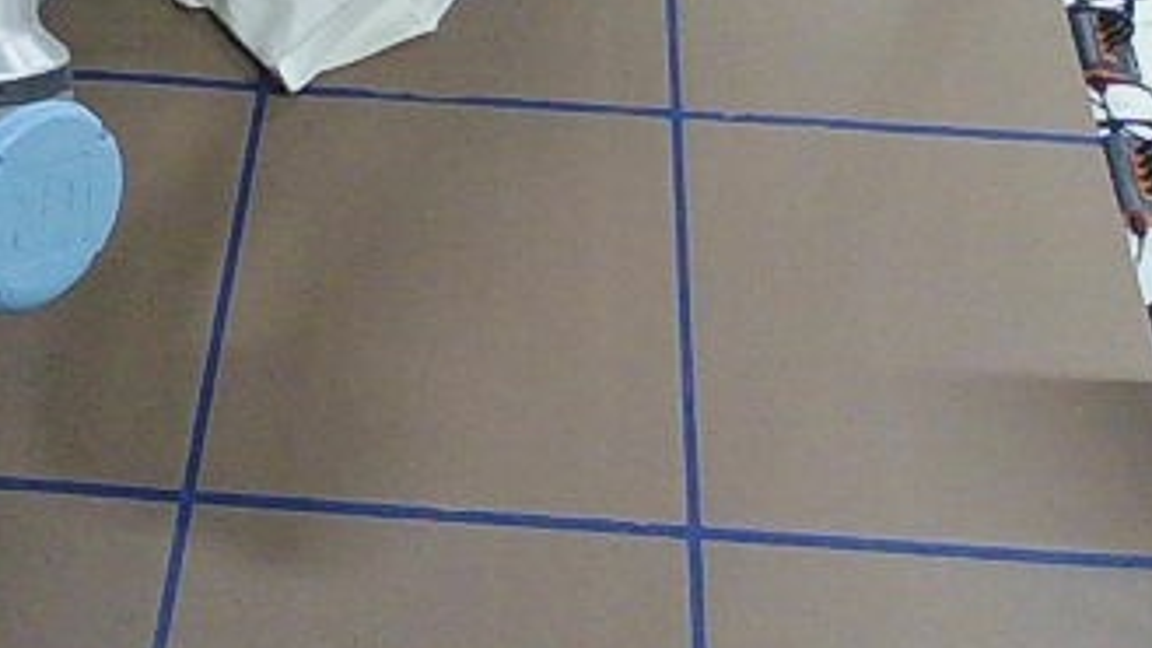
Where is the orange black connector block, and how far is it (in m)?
(1104, 36), 1.374 m
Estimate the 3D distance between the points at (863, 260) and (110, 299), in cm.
66.1
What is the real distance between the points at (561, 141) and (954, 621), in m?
0.512
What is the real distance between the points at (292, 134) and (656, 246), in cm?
35.3
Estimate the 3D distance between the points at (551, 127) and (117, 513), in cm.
51.5
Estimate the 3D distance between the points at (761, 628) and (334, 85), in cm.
60.9
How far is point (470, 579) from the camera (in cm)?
98.2
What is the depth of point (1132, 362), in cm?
108.8
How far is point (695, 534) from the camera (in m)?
1.003
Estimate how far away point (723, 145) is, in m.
1.218
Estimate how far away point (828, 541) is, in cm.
100.0
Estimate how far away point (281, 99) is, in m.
1.236
